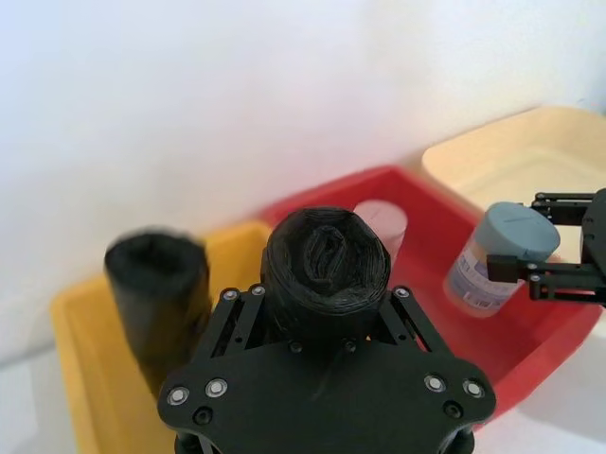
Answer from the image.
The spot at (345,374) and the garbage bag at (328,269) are 3.7 cm apart.
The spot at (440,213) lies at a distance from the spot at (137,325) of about 32.5 cm.
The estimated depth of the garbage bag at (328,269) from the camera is 13.3 cm.
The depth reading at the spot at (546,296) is 20.9 cm.
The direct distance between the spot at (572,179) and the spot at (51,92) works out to 68.8 cm.
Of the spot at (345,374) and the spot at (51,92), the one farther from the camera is the spot at (51,92).
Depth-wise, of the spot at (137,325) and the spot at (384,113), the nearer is the spot at (137,325).
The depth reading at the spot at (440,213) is 40.4 cm.
